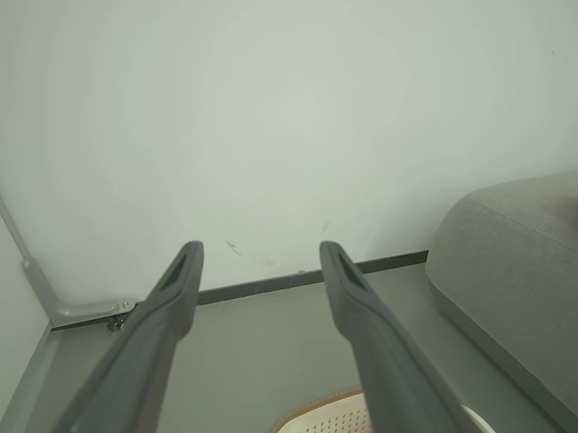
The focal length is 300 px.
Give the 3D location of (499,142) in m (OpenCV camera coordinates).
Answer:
(0.608, -0.213, 0.882)

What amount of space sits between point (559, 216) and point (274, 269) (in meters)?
0.652

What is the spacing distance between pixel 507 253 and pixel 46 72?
3.151ft

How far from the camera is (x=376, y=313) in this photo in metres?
0.077

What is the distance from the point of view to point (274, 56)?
0.642 meters

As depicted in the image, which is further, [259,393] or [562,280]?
[259,393]

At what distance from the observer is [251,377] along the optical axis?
64.9 centimetres

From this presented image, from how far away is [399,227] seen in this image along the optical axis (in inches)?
37.03

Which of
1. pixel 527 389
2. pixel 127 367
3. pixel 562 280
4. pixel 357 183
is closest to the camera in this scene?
pixel 127 367

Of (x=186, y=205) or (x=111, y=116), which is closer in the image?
(x=111, y=116)

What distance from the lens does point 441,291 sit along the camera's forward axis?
0.739 meters

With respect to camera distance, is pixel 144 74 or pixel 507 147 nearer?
pixel 144 74

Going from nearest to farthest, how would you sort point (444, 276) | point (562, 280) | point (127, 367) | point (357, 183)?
point (127, 367) < point (562, 280) < point (444, 276) < point (357, 183)

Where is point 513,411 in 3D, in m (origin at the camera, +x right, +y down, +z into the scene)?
(0.457, 0.396, 0.585)

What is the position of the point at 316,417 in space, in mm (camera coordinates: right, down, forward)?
(44, 316, 446)

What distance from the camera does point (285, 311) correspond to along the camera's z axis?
2.740ft

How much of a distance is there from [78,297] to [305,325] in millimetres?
631

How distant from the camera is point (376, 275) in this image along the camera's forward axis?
976 mm

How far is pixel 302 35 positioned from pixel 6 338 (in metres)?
0.890

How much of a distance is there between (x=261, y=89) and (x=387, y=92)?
0.310 meters

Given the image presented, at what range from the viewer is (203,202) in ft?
2.425

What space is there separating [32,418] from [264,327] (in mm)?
550

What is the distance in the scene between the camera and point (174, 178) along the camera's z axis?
69.5 cm
